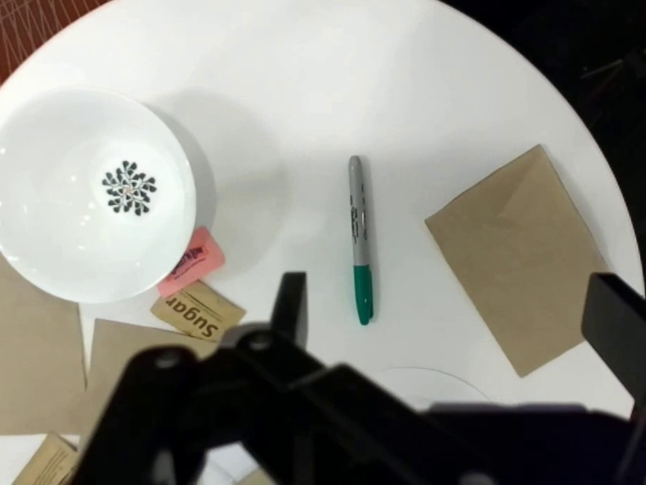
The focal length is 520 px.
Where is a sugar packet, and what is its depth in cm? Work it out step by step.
Pixel: (197, 312)
Opposite edges: (183, 332), (212, 289)
Apparent span = sqrt((212 - 183)^2 + (332 - 289)^2) = 52 px
True span ≈ 4.5 cm
Depth = focal length * true span / apparent span = 520 * 4.5 / 52 = 45.0 cm
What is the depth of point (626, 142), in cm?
112.7
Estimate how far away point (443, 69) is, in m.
0.39
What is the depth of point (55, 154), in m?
0.39
